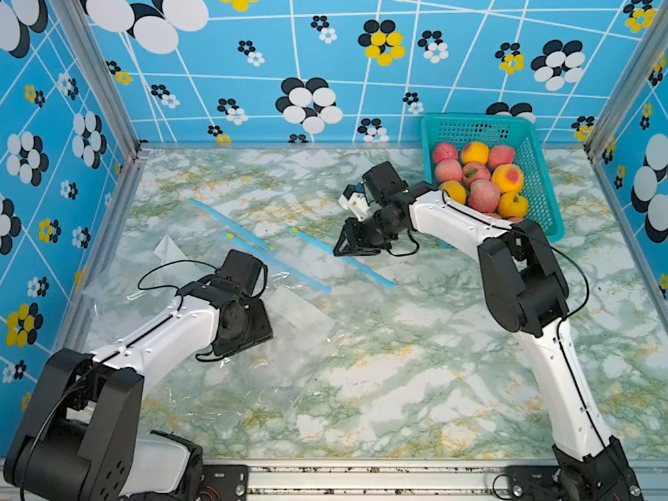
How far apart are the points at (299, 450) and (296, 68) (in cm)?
77.2
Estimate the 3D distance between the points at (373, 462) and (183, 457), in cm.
31.6
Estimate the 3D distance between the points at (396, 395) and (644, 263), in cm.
64.8
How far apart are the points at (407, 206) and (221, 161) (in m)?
0.576
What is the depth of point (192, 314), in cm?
60.0
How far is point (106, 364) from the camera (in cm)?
46.4
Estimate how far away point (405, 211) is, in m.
0.799
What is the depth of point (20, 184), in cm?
85.8
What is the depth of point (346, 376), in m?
0.868
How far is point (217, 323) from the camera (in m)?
0.639
